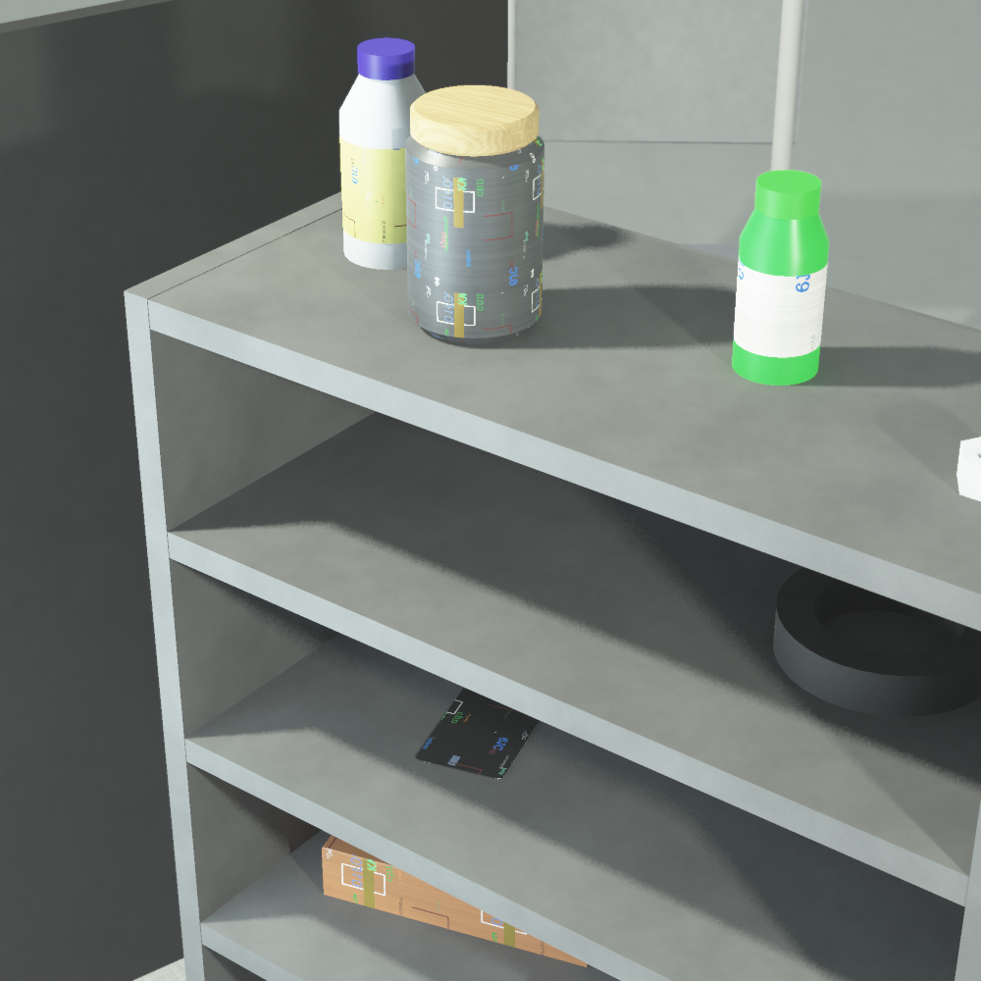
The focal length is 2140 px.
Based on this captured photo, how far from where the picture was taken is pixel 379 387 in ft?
3.41

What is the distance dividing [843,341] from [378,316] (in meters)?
0.24

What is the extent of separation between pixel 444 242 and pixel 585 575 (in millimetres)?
211

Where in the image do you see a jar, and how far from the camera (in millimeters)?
(475, 213), 1033 millimeters

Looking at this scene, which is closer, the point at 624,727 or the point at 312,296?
the point at 624,727

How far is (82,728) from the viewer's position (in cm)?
174.0

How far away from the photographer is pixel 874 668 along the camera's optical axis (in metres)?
1.03

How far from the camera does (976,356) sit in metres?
1.06

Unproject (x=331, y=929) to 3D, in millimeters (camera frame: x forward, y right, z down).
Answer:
(1324, -98, 271)

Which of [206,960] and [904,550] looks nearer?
[904,550]

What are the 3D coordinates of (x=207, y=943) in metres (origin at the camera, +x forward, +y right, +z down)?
(1.333, -0.176, 0.282)

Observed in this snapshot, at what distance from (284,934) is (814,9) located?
4558mm

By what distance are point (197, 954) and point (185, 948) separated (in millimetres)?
10

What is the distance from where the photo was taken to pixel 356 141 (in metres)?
1.12

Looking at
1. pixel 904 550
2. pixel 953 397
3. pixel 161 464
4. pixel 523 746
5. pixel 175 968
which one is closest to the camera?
pixel 904 550

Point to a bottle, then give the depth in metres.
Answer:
(378,153), 1.121 metres

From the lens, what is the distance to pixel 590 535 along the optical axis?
118.7cm

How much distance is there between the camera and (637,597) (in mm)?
1131

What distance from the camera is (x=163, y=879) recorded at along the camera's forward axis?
6.105 ft
